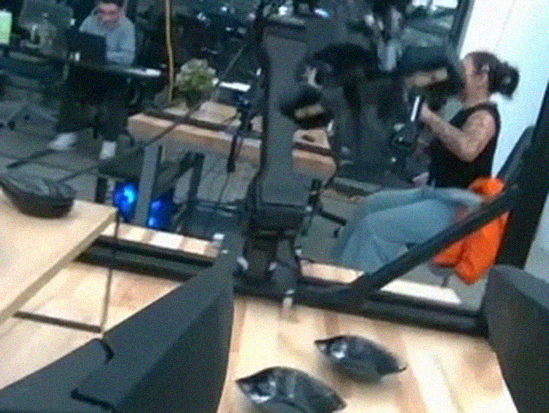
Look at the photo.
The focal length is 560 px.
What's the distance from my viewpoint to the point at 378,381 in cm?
66 cm
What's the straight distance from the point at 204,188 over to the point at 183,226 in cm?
24 cm
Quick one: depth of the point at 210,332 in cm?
9 cm
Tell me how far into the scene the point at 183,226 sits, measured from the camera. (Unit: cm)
266 cm
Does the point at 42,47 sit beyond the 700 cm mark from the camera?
No
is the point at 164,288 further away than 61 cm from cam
Yes
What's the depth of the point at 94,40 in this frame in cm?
393 cm
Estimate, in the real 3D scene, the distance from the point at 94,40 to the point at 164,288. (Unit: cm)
355 cm
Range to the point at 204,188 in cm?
278 cm
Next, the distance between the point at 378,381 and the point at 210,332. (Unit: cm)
62 cm
